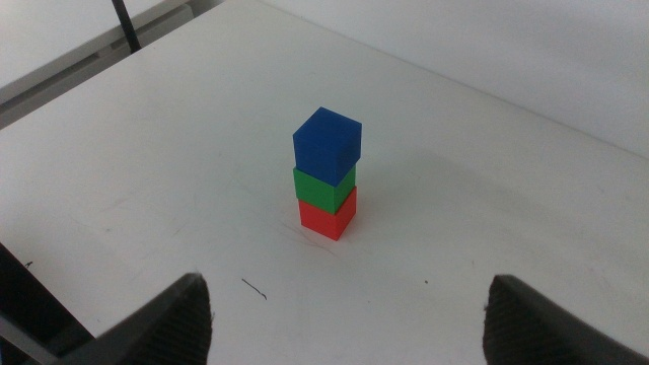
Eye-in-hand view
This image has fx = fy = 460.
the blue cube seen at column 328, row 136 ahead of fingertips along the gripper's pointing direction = 34.0 cm
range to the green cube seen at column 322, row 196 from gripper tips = 37.2 cm
